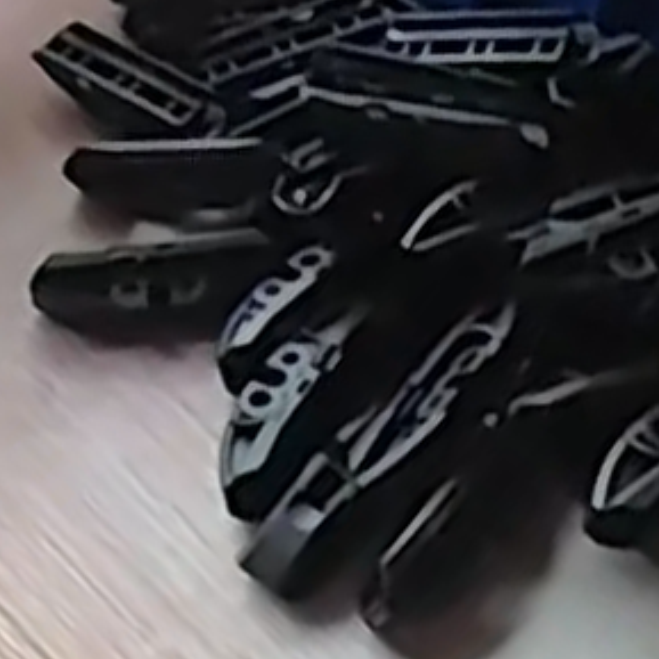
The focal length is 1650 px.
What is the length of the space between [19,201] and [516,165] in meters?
0.162

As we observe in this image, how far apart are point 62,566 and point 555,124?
18.3cm

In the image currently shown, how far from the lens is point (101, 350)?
475 millimetres

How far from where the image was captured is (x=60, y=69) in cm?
53.8

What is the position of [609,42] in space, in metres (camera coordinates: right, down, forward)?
(0.083, -0.085, 0.491)

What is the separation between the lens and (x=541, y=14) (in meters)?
0.497

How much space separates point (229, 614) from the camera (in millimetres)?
421

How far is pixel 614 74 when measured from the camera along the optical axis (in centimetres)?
48.4

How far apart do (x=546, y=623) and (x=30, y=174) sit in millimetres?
221

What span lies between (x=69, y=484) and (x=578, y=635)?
0.138 meters

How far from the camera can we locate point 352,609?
418mm

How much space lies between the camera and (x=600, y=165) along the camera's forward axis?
0.465 m

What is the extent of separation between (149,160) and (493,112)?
0.106 m

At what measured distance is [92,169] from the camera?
50.8 centimetres

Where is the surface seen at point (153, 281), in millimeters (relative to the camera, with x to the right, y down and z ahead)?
(-50, -14, 472)

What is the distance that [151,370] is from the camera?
470 mm

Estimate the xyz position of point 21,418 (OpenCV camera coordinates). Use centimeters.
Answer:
(-8.6, 2.5, 46.0)
